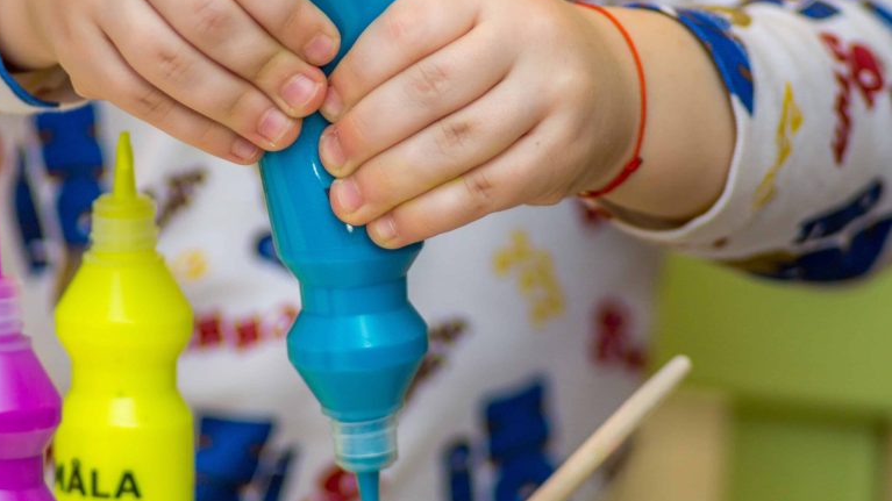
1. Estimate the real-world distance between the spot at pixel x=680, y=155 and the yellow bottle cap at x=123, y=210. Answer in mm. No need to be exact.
149 millimeters
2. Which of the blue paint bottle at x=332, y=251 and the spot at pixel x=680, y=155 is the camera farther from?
the spot at pixel x=680, y=155
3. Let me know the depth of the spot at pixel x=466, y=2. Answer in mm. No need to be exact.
468 millimeters
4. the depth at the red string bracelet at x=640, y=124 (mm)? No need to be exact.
523 millimeters
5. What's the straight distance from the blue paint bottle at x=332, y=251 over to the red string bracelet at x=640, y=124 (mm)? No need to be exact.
104 millimeters
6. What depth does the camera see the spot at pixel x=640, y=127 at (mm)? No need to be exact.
523 millimeters
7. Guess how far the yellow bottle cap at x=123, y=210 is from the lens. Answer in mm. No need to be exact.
479 millimeters
